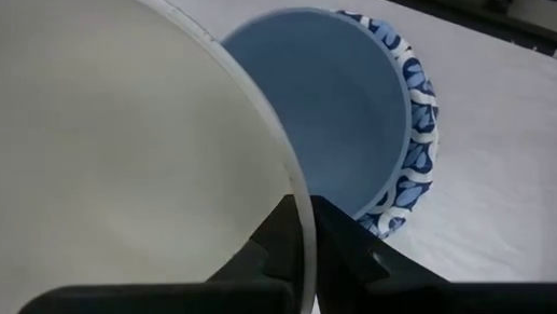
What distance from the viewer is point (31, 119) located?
125 millimetres

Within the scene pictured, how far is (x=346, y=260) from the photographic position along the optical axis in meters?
0.067

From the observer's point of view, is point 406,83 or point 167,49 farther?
point 406,83

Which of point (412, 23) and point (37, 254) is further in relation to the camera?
point (412, 23)

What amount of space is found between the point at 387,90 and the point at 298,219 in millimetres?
156

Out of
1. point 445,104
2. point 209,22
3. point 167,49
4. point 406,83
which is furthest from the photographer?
point 209,22

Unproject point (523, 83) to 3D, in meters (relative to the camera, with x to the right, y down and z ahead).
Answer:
(0.174, -0.052, 0.248)

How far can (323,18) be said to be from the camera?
22.2 centimetres

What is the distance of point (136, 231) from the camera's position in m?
0.138

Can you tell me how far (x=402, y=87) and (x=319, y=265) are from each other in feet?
0.481

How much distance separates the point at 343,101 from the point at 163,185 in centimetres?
15.7

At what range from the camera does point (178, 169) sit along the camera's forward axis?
0.422ft

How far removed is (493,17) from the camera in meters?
0.259

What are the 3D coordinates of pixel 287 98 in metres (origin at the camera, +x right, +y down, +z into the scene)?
(0.006, -0.044, 0.263)

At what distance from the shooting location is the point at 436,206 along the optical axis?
25.9 cm

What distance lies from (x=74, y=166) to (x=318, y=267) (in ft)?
0.337

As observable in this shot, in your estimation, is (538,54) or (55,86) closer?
(55,86)

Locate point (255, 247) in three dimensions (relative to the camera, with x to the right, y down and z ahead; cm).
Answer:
(-0.5, 1.9, 7.2)

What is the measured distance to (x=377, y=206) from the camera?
202 mm

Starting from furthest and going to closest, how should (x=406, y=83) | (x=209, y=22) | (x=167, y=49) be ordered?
(x=209, y=22), (x=406, y=83), (x=167, y=49)

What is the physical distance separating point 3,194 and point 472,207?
274 mm

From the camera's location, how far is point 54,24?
0.106m

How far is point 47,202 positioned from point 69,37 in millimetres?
67
